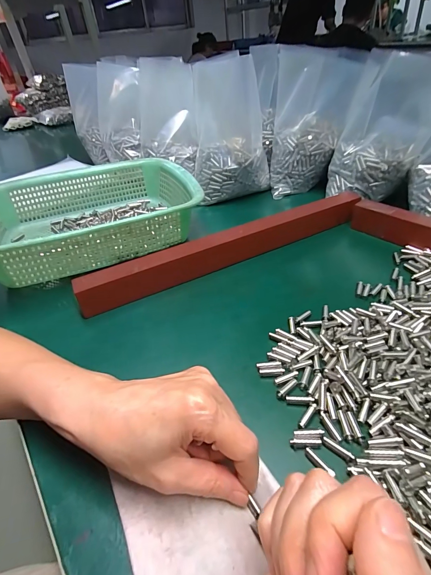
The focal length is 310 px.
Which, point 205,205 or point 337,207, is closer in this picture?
point 337,207

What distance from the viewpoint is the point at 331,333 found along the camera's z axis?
0.289 metres

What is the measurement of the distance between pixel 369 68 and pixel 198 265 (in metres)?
0.378

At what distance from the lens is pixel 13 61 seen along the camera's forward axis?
1.330 meters

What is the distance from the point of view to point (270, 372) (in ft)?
0.895

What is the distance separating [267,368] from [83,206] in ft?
1.386

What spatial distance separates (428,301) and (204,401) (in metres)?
0.254

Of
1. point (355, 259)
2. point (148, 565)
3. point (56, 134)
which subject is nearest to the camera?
point (148, 565)

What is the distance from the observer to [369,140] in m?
0.430

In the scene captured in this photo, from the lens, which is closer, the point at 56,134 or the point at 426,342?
the point at 426,342

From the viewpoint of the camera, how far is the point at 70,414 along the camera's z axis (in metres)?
0.201

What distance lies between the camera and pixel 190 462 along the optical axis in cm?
19.6

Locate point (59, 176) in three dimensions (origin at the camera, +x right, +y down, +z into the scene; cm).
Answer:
(-25.2, -18.3, 49.0)

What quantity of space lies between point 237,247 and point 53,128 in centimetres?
120.8

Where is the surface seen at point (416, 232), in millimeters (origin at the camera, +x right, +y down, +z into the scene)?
(251, -72, 382)

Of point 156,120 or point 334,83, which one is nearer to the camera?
point 334,83

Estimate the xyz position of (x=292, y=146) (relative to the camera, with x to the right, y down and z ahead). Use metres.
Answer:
(0.130, -0.239, 0.503)

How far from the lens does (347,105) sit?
0.462 metres

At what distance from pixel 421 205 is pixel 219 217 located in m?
0.309

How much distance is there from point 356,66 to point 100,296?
0.463 meters

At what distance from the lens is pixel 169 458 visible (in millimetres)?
189

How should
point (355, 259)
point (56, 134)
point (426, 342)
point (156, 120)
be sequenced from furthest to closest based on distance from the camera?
point (56, 134) → point (156, 120) → point (355, 259) → point (426, 342)

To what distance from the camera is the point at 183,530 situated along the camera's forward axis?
0.199 m
